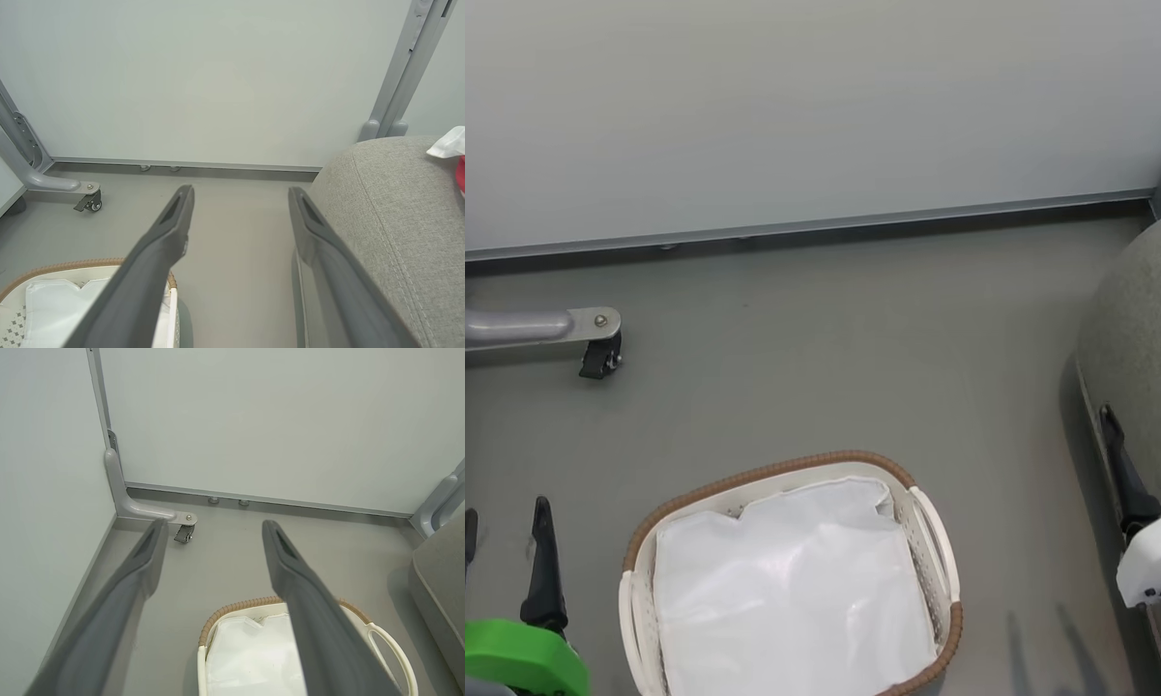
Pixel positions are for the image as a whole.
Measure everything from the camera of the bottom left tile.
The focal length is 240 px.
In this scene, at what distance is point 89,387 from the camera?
37.5 centimetres

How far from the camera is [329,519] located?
33.00 inches

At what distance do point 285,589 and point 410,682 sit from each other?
16.03 inches

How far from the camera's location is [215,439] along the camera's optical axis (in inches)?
23.45

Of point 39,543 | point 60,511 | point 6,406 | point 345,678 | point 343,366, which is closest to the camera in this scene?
point 345,678

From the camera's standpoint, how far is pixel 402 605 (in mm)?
642

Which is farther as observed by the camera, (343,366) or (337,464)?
(337,464)

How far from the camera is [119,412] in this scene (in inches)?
20.88

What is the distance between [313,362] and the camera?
48.8 cm

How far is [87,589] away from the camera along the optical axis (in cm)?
51.4

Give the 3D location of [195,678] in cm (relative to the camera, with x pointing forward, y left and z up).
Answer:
(44.2, 7.0, -29.5)

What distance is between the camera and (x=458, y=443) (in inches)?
25.05

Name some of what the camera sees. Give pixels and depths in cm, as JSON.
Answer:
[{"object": "basket", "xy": [237, 610], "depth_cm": 39.7}]

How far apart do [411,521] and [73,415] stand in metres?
0.98

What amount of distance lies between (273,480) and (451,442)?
45.8cm

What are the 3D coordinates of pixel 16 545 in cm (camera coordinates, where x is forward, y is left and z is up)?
(25.7, 26.1, -2.9)

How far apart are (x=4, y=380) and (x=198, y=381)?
14.56 inches

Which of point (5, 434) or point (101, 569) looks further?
point (101, 569)
